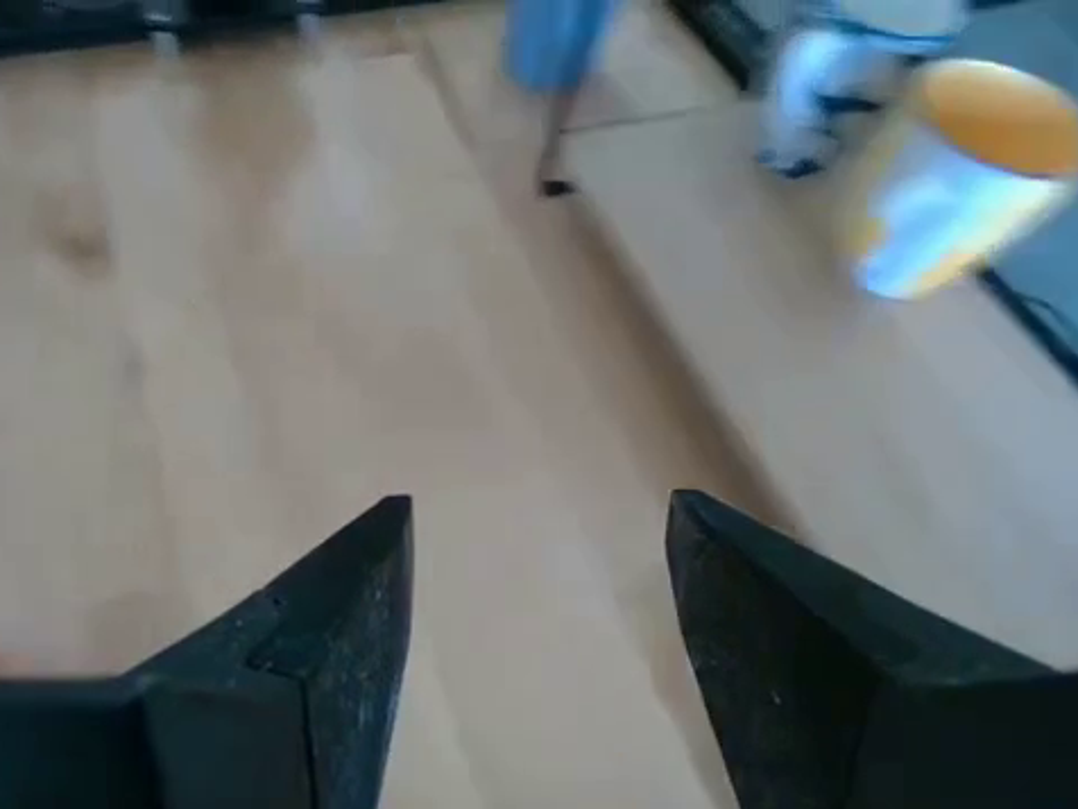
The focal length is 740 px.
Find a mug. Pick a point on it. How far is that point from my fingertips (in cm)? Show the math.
Where the fingertips would meet: pixel (539, 535), depth ≈ 10.9 cm
Mug: pixel (984, 148), depth ≈ 36.6 cm
Forward = object depth − fingertip depth = 36.6 − 10.9 = 25.7 cm
Right of the fingertips ≈ 24.7 cm
Down from the fingertips ≈ -14.9 cm
Straight-line distance = √(forward² + right² + down²) = √(25.7² + 24.7² + (-14.9)²) = 38.6 cm
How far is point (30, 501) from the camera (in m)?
0.35
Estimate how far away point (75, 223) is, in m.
0.45
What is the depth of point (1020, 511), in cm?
35.7
